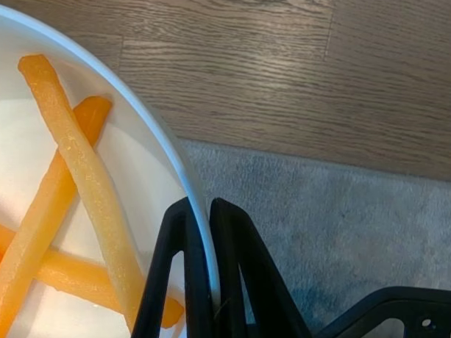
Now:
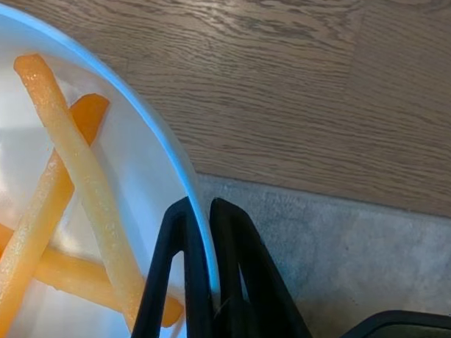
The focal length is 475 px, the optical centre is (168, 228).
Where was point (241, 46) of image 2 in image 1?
[223, 17]
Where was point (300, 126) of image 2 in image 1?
[284, 89]
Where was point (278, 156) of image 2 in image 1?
[264, 120]
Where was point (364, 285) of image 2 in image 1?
[366, 257]
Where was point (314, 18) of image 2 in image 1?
out of view
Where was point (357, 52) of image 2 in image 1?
[336, 15]
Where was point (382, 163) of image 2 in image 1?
[373, 124]
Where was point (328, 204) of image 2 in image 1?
[319, 168]
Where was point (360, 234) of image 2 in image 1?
[356, 200]
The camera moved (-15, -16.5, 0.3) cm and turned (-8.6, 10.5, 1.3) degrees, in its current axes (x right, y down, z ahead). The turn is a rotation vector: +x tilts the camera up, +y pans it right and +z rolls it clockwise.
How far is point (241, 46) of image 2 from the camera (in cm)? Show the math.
Match in image 1: (223, 17)
Lens distortion: small
Corrected for the turn = (223, 17) rotated by (8.6, -10.5, -1.3) degrees = (130, -75)
Shift in y = -75 − 46 = -121 px
Pixels from centre = -75 − 228 = -303 px
Depth = (focal length × move down − pixels from centre × move ahead) ÷ shift = (475 × (-16.5) − (-303) × 0.3) ÷ (-121) = (-7837.5 − (-90.9)) ÷ (-121) = -7746.6 ÷ (-121) = 64.0 cm
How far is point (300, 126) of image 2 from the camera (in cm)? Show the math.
Match in image 1: (284, 89)
Lens distortion: small
Corrected for the turn = (284, 89) rotated by (8.6, -10.5, -1.3) degrees = (195, 11)
Shift in y = 11 − 126 = -115 px
Pixels from centre = 11 − 228 = -217 px
Depth = (focal length × move down − pixels from centre × move ahead) ÷ shift = (475 × (-16.5) − (-217) × 0.3) ÷ (-115) = (-7837.5 − (-65.1)) ÷ (-115) = -7772.4 ÷ (-115) = 67.6 cm
